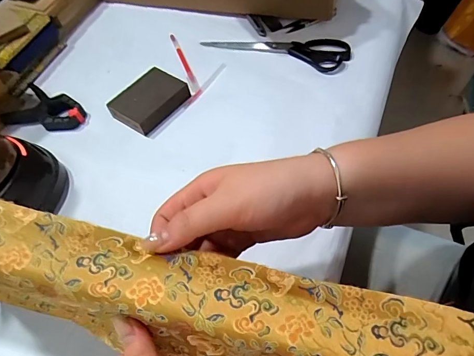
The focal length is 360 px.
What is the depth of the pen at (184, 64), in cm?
58.5
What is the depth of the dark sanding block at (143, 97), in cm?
52.6
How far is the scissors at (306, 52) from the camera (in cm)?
58.9
